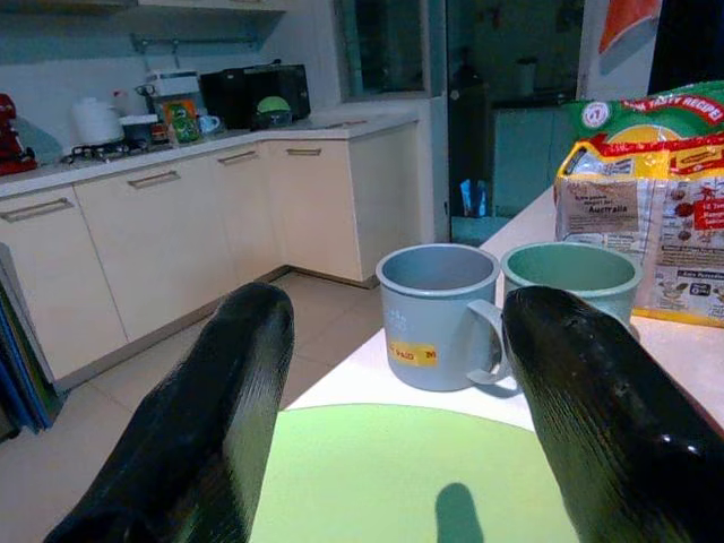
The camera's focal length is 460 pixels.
Question: Let me know the depth of the grey mug at pixel column 438, row 315. (in mm)
Answer: 284

Question: Between the point at column 552, row 391 and the green mug at pixel column 574, row 276, which is nearer the lens?
Answer: point at column 552, row 391

Question: Estimate the distance from the camera to the point at column 580, row 327. (in mm)
Answer: 75

Question: Looking at this photo, is the point at column 476, row 267 farther from the camera than the point at column 509, row 519?
Answer: Yes.

Question: Please tell me the depth of the point at column 700, row 207 as seen from the camera. (in mm)
Answer: 323

